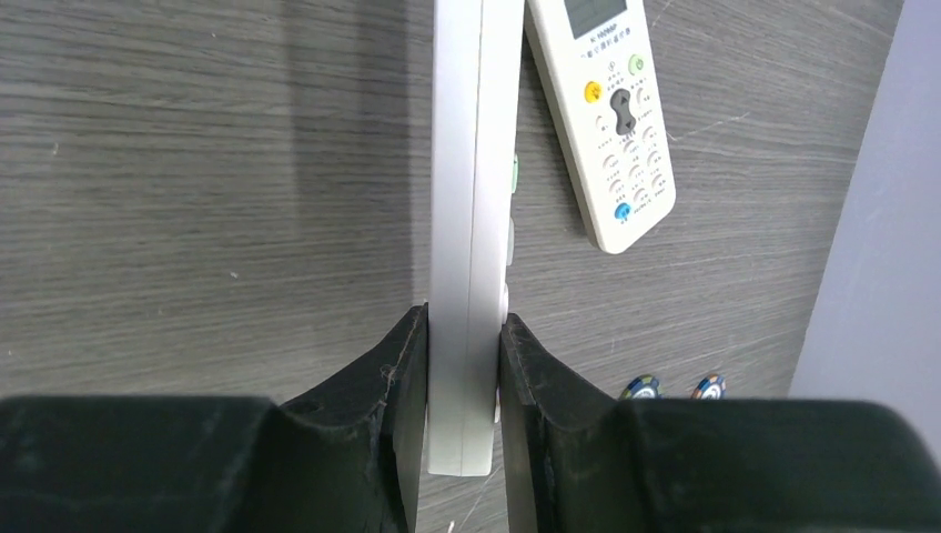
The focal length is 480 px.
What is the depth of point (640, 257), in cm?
26.0
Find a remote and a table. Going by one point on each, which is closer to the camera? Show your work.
Remote: pixel (464, 222), depth ≈ 11.4 cm
Table: pixel (168, 200), depth ≈ 13.6 cm
Comparison: 11.4 < 13.6
Answer: remote
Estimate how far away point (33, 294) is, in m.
0.125
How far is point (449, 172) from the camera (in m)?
0.111
